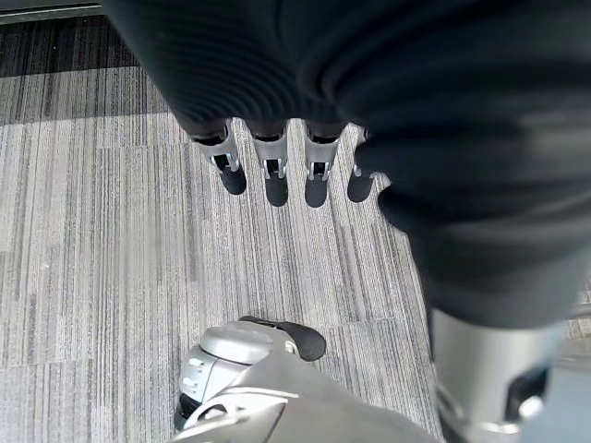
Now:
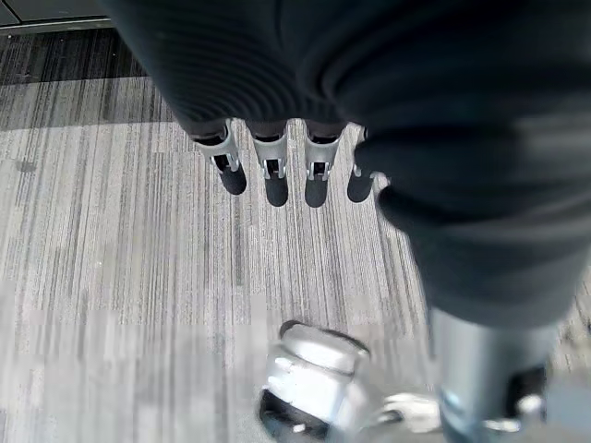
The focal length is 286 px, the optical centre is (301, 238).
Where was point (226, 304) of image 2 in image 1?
[180, 300]
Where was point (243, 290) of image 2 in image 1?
[198, 285]
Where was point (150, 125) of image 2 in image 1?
[95, 119]
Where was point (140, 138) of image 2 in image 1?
[85, 134]
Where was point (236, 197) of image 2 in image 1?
[188, 191]
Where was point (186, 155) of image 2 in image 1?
[134, 150]
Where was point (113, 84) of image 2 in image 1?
[54, 79]
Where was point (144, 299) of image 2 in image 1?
[94, 300]
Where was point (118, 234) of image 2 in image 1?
[65, 235]
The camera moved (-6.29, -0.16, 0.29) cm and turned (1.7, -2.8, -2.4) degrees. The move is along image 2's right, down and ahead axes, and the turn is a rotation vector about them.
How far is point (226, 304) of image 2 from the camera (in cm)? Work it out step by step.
Match in image 1: (180, 300)
Lens distortion: small
Without the rotation = (180, 300) rotated by (-1.7, 2.8, 2.4) degrees = (193, 303)
Shift in x = 193 - 226 = -33 px
Pixels from centre = 193 - 301 = -108 px
Depth = (focal length × move right - pixels from centre × move ahead) / shift = (286 × (-6.29) - (-108) × 0.29) / (-33) = (-1798.94 - (-31.32)) / (-33) = -1767.62 / (-33) = 53.6 cm
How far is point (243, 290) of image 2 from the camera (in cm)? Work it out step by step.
Match in image 1: (198, 285)
Lens distortion: small
Without the rotation = (198, 285) rotated by (-1.7, 2.8, 2.4) degrees = (211, 289)
Shift in x = 211 - 243 = -32 px
Pixels from centre = 211 - 301 = -90 px
Depth = (focal length × move right - pixels from centre × move ahead) / shift = (286 × (-6.29) - (-90) × 0.29) / (-32) = (-1798.94 - (-26.1)) / (-32) = -1772.84 / (-32) = 55.4 cm
